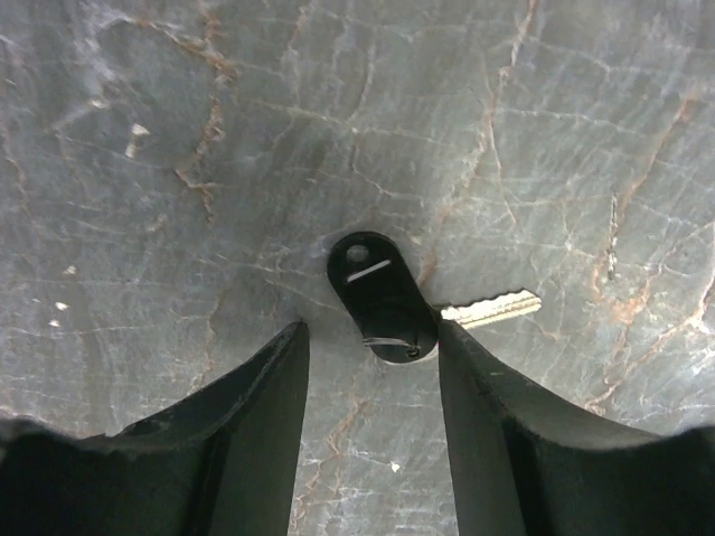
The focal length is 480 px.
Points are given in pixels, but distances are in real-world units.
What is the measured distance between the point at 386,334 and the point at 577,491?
9.9 centimetres

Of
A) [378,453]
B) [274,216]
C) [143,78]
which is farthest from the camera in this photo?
[378,453]

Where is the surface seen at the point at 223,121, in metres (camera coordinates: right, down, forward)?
(-0.032, -0.034, 0.115)

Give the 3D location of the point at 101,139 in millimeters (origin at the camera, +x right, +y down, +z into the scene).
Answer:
(-60, -30, 116)

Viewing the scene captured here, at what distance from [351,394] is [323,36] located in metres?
0.11

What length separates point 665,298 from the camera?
152 mm

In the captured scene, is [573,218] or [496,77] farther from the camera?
[573,218]

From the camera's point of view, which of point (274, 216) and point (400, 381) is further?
point (400, 381)

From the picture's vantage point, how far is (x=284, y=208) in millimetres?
128

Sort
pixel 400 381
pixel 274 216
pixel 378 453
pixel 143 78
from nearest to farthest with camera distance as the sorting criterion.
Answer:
pixel 143 78, pixel 274 216, pixel 400 381, pixel 378 453

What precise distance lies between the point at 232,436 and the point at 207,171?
73 millimetres

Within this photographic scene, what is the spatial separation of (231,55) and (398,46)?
3.7cm

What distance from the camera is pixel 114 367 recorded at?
15.6cm

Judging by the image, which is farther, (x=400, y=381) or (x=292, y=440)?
(x=400, y=381)

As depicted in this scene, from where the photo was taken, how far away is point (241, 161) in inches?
4.76

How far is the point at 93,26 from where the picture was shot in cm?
10.3

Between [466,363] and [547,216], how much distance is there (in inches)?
2.14

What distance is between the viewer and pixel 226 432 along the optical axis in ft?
0.23

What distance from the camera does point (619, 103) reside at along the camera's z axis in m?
0.12

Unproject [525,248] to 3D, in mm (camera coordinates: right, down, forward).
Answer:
(49, -6, 139)

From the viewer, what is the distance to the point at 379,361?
16.1 centimetres

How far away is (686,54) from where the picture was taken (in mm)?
111

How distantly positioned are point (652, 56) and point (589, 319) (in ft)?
0.27
